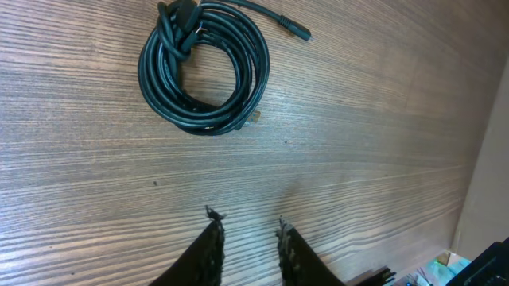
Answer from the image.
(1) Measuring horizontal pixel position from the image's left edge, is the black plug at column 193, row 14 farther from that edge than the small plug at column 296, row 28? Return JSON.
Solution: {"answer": "no"}
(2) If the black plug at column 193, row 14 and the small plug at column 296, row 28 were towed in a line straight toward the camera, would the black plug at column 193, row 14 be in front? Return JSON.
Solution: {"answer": "yes"}
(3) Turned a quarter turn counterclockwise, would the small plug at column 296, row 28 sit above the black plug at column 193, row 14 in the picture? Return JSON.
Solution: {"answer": "yes"}
